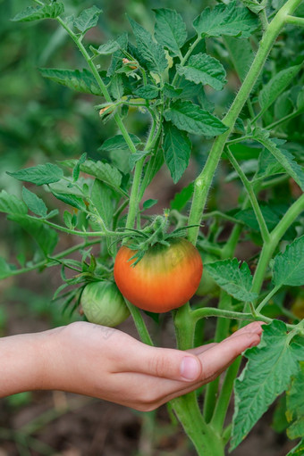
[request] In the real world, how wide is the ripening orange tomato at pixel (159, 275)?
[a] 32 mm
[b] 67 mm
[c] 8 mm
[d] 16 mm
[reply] b
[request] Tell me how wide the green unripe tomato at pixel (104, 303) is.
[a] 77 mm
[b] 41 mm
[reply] b
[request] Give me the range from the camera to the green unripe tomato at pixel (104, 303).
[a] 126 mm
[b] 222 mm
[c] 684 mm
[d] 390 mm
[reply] c
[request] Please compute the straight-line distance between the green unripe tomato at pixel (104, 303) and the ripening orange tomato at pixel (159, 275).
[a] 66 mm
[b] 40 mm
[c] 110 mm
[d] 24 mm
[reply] a
